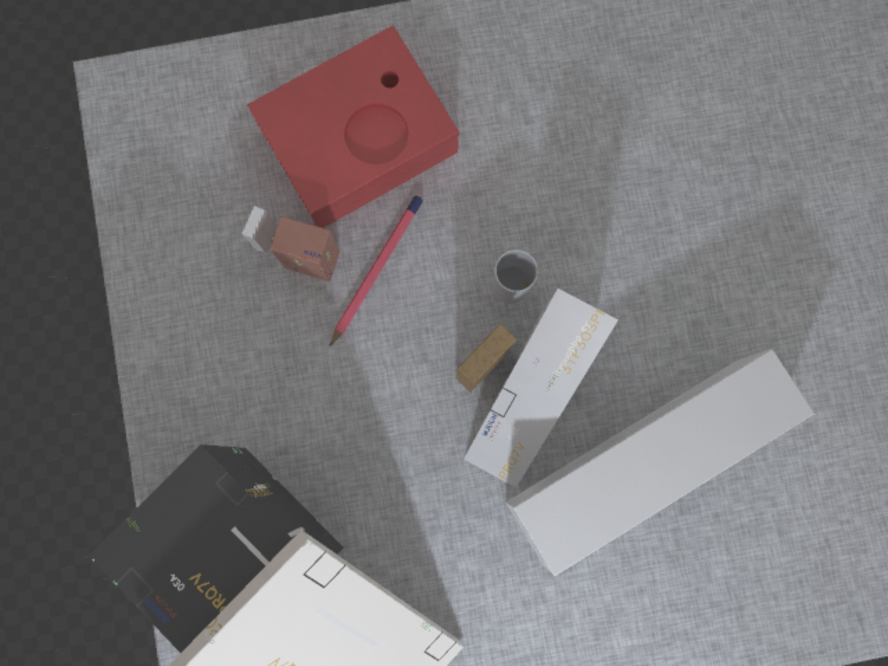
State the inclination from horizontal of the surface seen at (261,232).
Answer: 89°
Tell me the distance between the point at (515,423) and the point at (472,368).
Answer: 7.0 centimeters
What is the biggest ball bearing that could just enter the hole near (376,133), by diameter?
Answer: 4.9 centimeters
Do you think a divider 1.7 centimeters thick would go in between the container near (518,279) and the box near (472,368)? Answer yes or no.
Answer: yes
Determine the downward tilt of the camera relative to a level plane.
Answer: 81°
